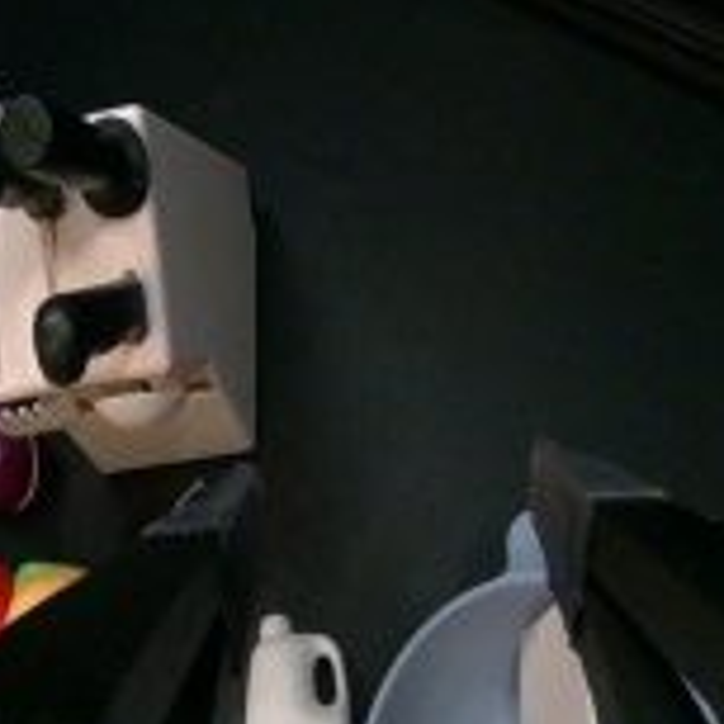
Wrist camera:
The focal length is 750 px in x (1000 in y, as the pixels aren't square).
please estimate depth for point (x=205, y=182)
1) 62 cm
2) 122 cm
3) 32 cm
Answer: 3
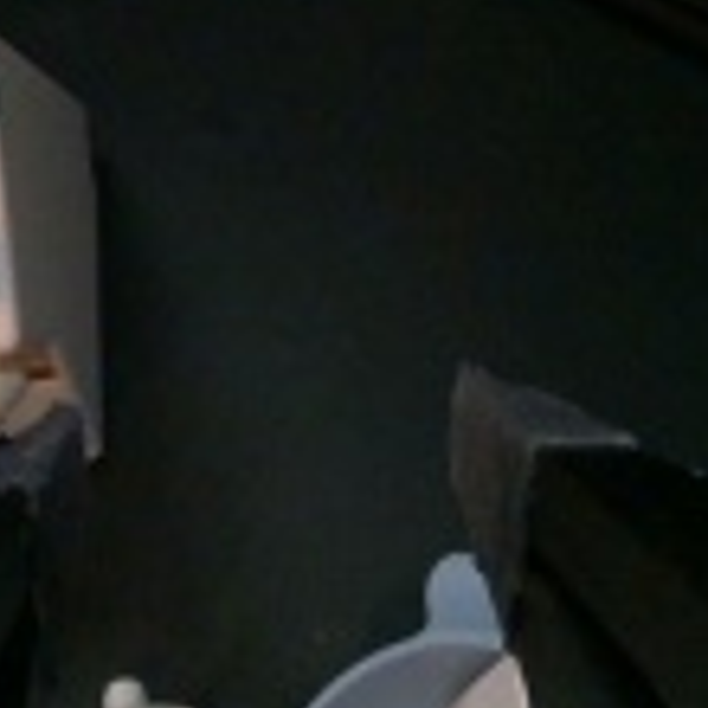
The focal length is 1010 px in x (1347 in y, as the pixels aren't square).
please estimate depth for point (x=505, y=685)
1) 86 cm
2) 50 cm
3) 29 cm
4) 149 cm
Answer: 3
